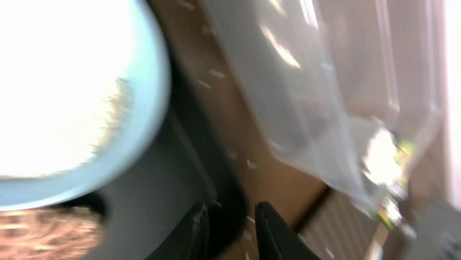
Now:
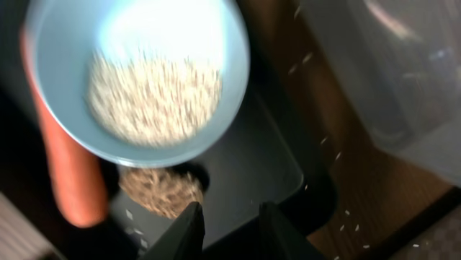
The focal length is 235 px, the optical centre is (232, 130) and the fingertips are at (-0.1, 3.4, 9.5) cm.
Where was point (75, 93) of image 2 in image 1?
out of view
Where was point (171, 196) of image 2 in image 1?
[56, 241]
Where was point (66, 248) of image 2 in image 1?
out of view
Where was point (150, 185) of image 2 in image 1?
[23, 232]
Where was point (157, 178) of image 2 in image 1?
[34, 220]
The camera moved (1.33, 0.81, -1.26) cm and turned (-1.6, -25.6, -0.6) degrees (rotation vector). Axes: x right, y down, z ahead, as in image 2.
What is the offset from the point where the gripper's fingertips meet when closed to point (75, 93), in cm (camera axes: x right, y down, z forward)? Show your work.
Match in image 1: out of view, so can't triangulate
Depth ≈ 15.3 cm
Right of the camera ≈ -10.4 cm
Down from the camera ≈ -2.4 cm
From the fingertips = (right, down, depth) − fingertips = (-10.4, -2.4, 15.3) − (-0.1, 3.4, 9.5) = (-10.3, -5.8, 5.8) cm
If I closed now, would that point be between the fingertips? no
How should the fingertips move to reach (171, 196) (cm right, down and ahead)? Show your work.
Match in image 1: (56, 241)
Lens distortion: small
With the camera's turn undone = (56, 241) rotated by (1.6, 25.6, 0.6) degrees = (186, 213)
Disparity in y = 213 − 196 = 17 px
Pixels from centre = 213 − 130 = 83 px
Depth = (focal length × move down − pixels from centre × move ahead) / disparity = (235 × 0.81 − 83 × (-1.26)) / 17 = (190.35 − (-104.58)) / 17 = 294.93 / 17 = 17.3 cm
Right of the camera = (x − centre x) × depth / focal length = (171 − 232) × 17.3 / 235 = -4.5 cm
Down from the camera = (y − centre y) × depth / focal length = (196 − 130) × 17.3 / 235 = 4.9 cm
From the fingertips = (right, down, depth) − fingertips = (-4.5, 4.9, 17.3) − (-0.1, 3.4, 9.5) = (-4.4, 1.5, 7.8) cm
If I closed now, would that point be between the fingertips? no
